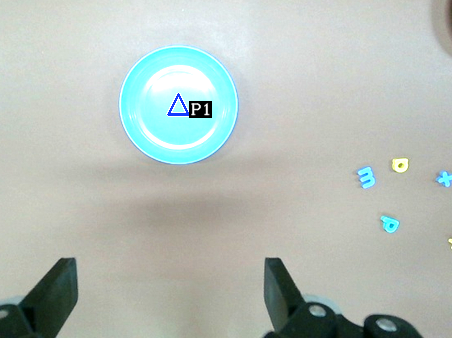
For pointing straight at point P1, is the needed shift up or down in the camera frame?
up
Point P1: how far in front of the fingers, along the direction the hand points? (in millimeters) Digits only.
397
